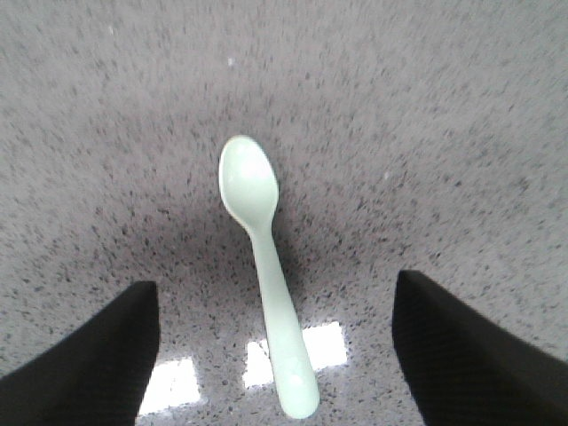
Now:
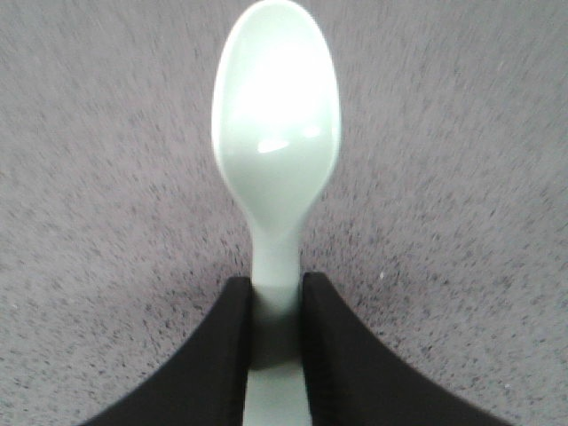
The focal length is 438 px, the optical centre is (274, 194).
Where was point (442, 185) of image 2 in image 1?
[457, 74]
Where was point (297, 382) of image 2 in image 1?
moved
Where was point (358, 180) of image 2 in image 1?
[360, 64]
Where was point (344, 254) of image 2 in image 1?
[342, 152]
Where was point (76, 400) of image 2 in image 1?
[14, 325]
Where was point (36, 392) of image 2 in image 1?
out of view
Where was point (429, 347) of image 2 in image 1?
[435, 257]
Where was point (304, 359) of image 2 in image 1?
on the gripper
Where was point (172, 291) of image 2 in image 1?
[132, 194]
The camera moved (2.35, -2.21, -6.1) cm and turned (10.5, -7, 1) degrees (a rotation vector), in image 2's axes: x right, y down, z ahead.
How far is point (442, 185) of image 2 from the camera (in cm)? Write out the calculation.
In image 1: (457, 74)
Lens distortion: small
Corrected for the turn = (457, 74) rotated by (-10.5, 7, -1) degrees = (514, 149)
Shift in x = 514 - 442 = 72 px
Pixels from centre = 514 - 274 = 240 px
Depth = (focal length * move right - pixels from centre * move ahead) / shift = (438 * 2.35 - 240 * (-6.1)) / 72 = (1029.3 - (-1464)) / 72 = 2493.3 / 72 = 34.6 cm
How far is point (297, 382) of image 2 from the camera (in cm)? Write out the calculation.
In image 1: it moved, so can't triangulate
Depth ≈ 12.3 cm
